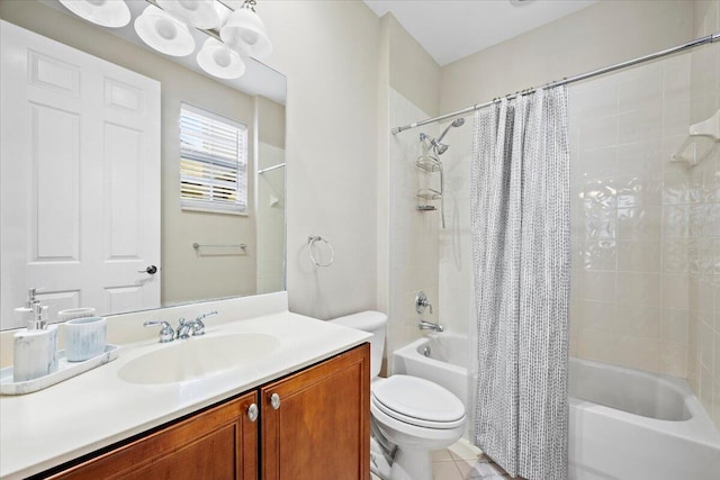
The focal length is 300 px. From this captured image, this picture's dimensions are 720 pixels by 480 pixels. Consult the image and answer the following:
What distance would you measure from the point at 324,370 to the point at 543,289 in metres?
1.12

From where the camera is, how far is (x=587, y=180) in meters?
1.89

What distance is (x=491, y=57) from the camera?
2.30 metres

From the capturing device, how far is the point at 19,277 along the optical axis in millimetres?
780

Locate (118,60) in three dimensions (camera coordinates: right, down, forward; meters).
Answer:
(-0.78, -0.58, 0.95)

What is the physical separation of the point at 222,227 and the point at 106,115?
51 cm

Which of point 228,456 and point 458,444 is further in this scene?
point 458,444

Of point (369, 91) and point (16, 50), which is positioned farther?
point (369, 91)

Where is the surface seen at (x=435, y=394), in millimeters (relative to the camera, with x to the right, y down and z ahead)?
(387, 785, 1507)

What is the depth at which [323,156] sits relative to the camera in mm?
1631

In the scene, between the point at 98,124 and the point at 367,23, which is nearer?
the point at 98,124

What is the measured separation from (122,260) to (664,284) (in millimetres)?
2588

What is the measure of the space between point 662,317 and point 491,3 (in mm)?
2141

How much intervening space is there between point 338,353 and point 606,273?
6.00 feet

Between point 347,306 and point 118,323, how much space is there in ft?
3.58

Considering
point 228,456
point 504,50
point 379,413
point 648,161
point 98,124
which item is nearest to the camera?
point 228,456

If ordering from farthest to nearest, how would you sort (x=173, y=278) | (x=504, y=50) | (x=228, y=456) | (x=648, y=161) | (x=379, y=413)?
(x=504, y=50) → (x=648, y=161) → (x=379, y=413) → (x=173, y=278) → (x=228, y=456)

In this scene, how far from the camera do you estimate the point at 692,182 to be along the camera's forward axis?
1.56m

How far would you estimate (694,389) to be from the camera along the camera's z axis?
1.49m

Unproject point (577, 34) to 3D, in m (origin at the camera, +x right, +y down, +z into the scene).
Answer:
(1.44, -1.36, 1.96)

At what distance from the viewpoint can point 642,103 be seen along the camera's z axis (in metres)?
1.73

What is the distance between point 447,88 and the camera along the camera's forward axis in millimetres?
2533

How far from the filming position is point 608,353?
1.82 meters
